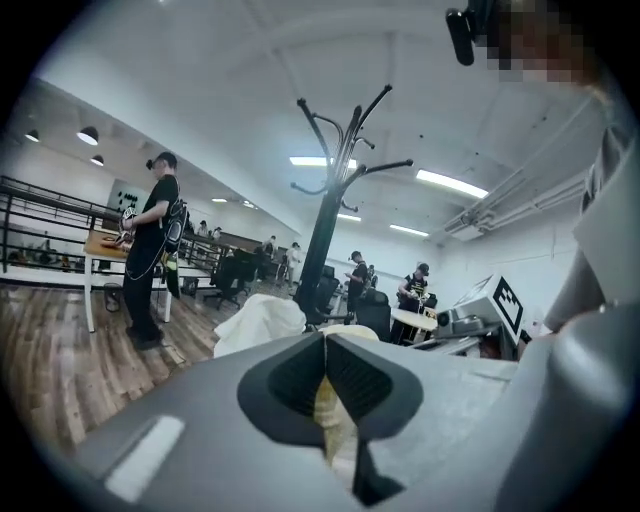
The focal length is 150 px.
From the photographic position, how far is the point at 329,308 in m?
2.000

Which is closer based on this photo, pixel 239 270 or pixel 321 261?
pixel 321 261

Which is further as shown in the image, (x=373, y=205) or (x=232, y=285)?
(x=373, y=205)

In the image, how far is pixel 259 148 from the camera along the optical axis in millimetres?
2805

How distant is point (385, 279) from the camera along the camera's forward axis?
16.453ft

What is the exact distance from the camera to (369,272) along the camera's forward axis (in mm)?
2951

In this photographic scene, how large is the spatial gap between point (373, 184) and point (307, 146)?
1786mm

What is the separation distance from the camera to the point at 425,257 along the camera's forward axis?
4785 mm

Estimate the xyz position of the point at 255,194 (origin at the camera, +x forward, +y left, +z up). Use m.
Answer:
(3.301, 1.572, 1.535)

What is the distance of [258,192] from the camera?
3363mm

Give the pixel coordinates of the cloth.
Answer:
(330, 405)

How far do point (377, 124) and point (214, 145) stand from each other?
2.802 meters

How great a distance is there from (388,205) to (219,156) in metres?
4.286

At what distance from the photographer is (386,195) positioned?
364.2cm

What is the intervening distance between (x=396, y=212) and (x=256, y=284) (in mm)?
4806

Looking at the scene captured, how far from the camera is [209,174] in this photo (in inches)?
82.82

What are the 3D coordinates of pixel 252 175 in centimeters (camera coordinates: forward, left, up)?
(300.6, 155.4, 188.4)

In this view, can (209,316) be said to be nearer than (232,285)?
Yes
